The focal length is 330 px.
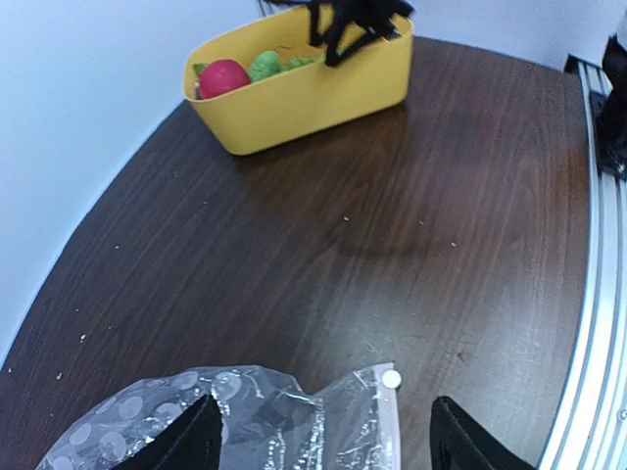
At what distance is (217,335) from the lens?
322 millimetres

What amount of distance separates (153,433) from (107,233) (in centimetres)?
34.0

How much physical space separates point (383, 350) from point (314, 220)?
0.160 meters

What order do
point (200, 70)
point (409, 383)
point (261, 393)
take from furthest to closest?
point (200, 70), point (409, 383), point (261, 393)

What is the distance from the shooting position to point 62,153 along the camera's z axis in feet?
1.365

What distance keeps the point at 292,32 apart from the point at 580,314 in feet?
1.834

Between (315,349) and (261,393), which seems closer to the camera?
(261,393)

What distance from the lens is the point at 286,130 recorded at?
16.01 inches

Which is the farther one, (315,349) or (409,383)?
(315,349)

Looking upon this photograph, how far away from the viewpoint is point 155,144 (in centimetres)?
51.5

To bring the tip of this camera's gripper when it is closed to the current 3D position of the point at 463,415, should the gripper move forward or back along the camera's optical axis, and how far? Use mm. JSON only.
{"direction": "back", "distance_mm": 17}

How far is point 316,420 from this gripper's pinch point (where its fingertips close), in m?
0.175

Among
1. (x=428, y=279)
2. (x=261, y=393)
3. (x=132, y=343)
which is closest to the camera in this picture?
(x=261, y=393)

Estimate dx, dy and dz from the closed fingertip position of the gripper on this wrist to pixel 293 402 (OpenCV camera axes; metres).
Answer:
(-0.024, 0.076, 0.154)

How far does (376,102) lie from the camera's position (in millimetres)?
410

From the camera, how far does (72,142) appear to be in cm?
42.6

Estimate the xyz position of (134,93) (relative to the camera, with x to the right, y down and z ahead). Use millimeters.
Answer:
(-346, -280, 498)

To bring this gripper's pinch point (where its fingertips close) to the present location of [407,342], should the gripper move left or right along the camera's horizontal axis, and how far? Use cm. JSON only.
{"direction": "right", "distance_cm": 7.6}

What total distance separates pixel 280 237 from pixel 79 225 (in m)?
0.382

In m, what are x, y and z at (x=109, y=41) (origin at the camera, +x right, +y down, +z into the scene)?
(-0.364, -0.348, 0.409)

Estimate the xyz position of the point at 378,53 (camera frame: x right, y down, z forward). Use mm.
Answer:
(67, -225, 339)

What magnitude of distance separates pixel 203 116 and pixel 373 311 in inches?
11.95

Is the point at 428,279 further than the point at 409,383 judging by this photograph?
Yes

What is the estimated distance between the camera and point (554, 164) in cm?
34.1

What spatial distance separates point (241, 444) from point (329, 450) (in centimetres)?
6.9

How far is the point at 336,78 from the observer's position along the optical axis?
355mm

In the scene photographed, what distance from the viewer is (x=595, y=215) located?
0.972 ft
